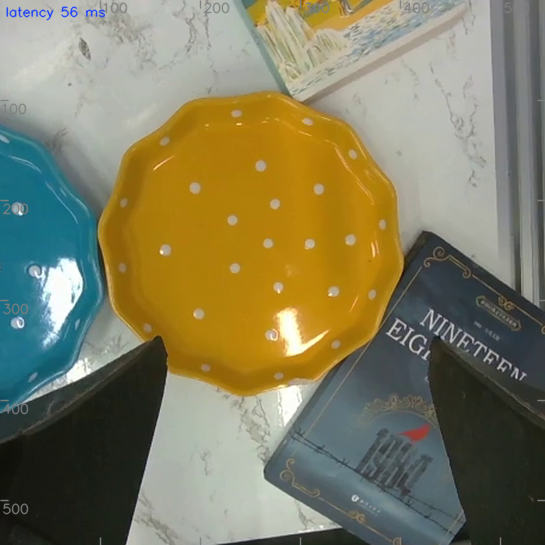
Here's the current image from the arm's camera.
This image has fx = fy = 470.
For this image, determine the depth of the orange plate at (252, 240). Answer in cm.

31.5

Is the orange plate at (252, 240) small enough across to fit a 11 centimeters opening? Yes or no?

no

